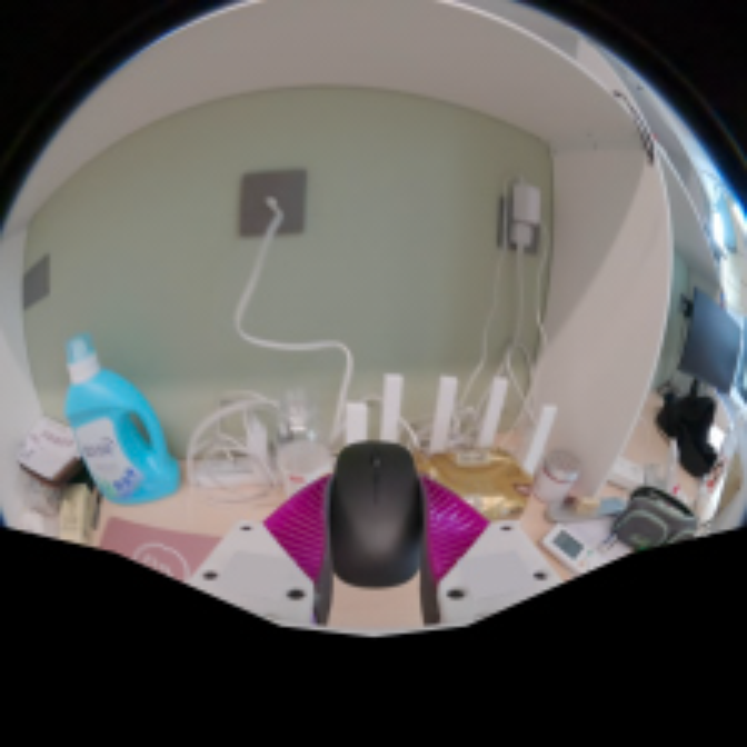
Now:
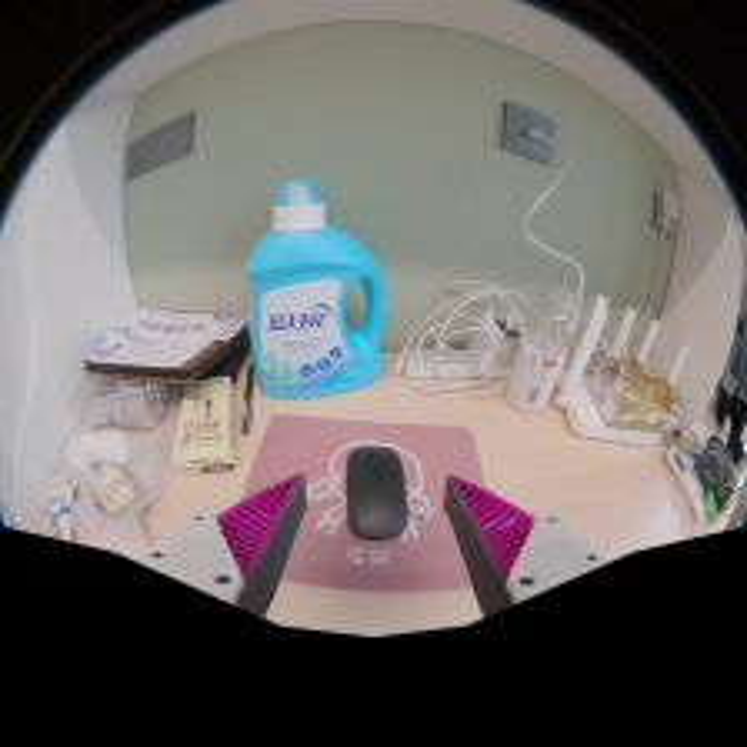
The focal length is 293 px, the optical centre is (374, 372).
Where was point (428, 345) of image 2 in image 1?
[217, 455]
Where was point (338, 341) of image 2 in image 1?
[128, 464]
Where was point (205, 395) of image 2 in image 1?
[72, 497]
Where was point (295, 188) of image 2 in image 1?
[77, 345]
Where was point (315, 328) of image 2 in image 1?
[108, 455]
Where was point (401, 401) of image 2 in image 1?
[189, 511]
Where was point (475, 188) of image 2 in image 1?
[218, 296]
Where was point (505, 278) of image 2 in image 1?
[275, 380]
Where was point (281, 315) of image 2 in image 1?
[88, 445]
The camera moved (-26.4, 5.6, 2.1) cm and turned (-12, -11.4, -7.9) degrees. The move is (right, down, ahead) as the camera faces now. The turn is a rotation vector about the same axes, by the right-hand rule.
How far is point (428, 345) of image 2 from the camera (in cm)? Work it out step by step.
In image 1: (217, 455)
Lens distortion: too large to triangulate
Depth by eye ≈ 47.3 cm
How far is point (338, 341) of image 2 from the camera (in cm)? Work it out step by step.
In image 1: (128, 464)
Lens distortion: too large to triangulate
Depth by eye ≈ 35.8 cm
